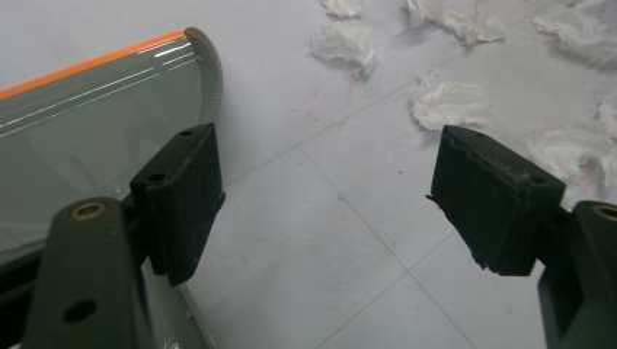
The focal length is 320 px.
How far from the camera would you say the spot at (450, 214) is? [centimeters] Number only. 10.1
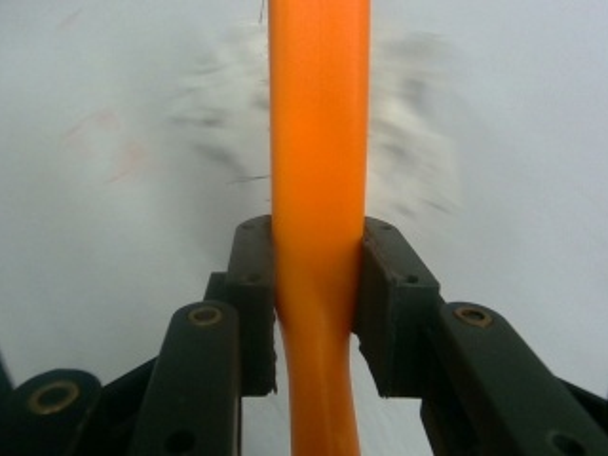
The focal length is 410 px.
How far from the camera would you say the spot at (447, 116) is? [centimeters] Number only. 24.5
